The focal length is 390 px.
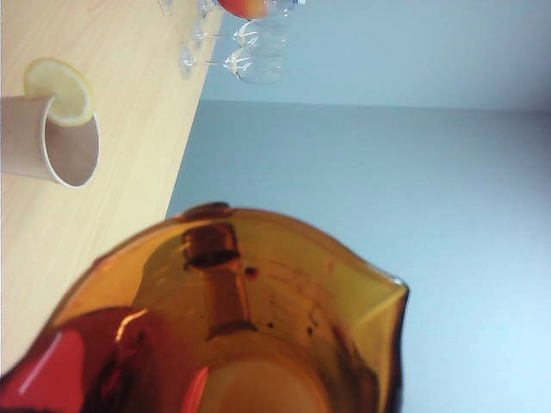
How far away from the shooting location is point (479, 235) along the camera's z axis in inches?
74.56

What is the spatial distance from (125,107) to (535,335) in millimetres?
1777

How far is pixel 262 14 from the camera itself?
68.9 cm

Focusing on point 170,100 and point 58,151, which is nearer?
point 58,151

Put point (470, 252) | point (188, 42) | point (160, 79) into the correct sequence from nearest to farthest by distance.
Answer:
point (160, 79), point (188, 42), point (470, 252)

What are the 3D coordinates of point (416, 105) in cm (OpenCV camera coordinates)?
(84.2, -62.0, 243.8)

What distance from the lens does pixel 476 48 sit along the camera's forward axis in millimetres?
2090

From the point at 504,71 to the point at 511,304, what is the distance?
1286 millimetres

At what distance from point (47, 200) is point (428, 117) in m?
2.345

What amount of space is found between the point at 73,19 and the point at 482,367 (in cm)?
174.1

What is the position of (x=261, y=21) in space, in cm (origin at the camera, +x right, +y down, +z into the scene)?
(-4.3, -41.0, 87.9)

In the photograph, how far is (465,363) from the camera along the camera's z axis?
1.565 metres

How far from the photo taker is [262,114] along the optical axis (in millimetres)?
2501

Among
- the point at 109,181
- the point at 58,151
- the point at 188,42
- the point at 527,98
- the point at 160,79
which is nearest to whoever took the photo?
the point at 58,151

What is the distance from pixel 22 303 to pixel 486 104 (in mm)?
2580

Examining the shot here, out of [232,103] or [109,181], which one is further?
[232,103]

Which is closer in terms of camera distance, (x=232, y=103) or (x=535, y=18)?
(x=535, y=18)

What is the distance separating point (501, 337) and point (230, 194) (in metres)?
1.411

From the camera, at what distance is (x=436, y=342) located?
1615mm

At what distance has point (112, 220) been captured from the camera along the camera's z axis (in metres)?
0.556

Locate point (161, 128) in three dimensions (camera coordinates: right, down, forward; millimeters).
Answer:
(-215, -138, 708)

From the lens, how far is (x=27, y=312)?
0.395 m

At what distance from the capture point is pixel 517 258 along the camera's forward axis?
181.1cm
